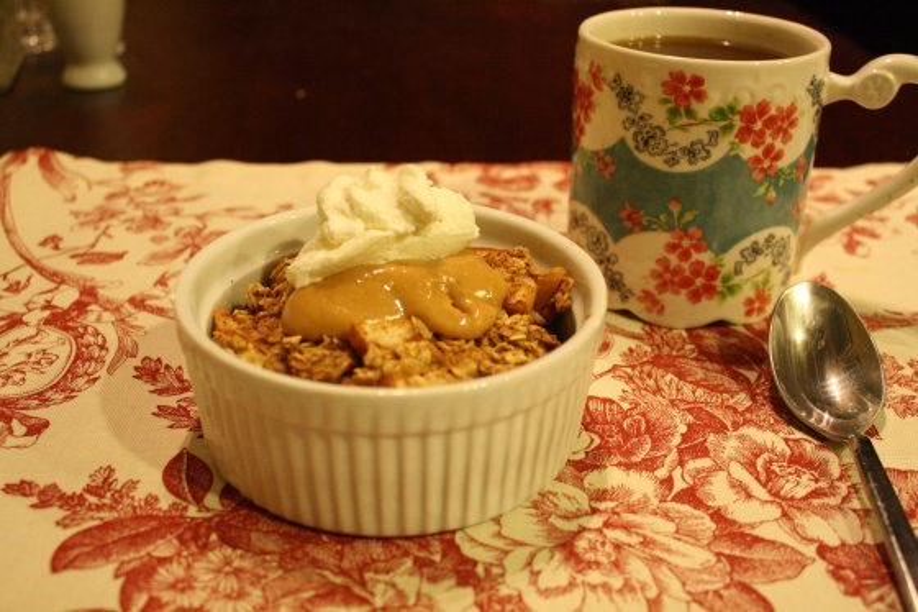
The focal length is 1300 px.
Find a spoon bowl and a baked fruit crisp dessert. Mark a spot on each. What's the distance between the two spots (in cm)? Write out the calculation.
Spoon bowl: pixel (825, 361), depth ≈ 35.9 cm
Baked fruit crisp dessert: pixel (395, 294), depth ≈ 31.5 cm
Difference across the image ≈ 11.8 cm
Depth difference = 35.9 - 31.5 = 4.4 cm
Total distance = √(difference across the image² + depth difference²) = √(11.8² + 4.4²) = 12.6 cm
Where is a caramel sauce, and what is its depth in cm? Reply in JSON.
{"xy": [400, 296], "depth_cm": 31.5}
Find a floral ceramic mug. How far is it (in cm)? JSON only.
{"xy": [707, 156], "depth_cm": 37.0}
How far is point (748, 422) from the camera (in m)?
0.35
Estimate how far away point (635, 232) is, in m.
0.39
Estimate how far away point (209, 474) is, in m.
0.32
